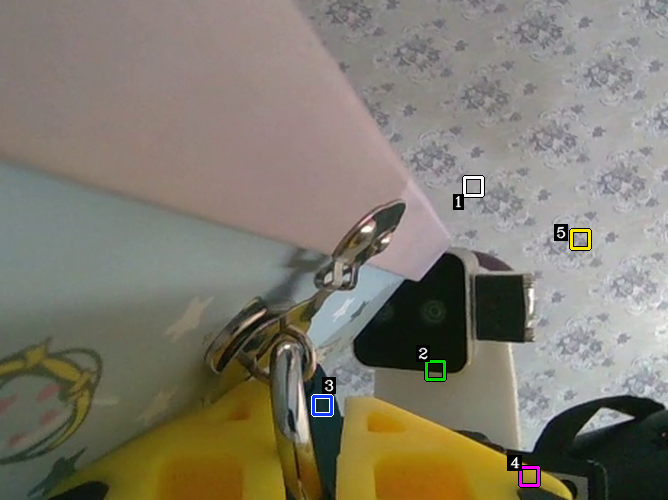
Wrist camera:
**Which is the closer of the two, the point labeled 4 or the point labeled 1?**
That would be the point labeled 4.

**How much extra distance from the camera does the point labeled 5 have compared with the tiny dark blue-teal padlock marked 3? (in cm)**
Just about 55.2 cm.

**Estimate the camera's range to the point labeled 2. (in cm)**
20.2 cm.

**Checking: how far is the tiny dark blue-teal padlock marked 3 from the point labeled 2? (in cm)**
My estimate is 12.2 cm.

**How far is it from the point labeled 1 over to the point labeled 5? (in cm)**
Straight line: 13.2 cm.

